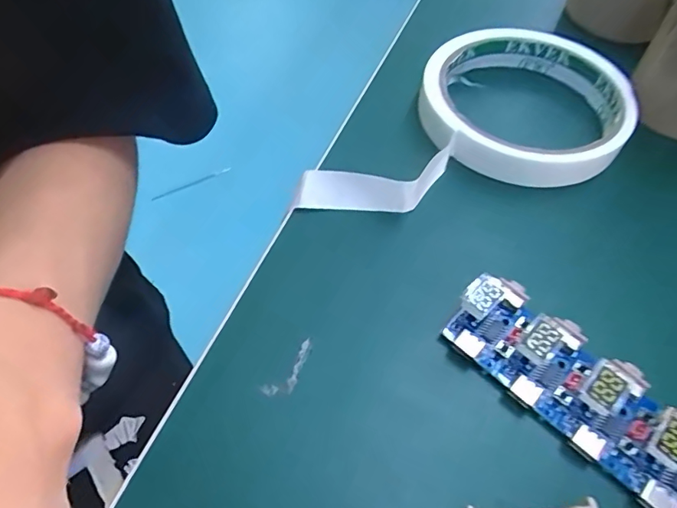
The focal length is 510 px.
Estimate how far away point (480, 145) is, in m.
0.214
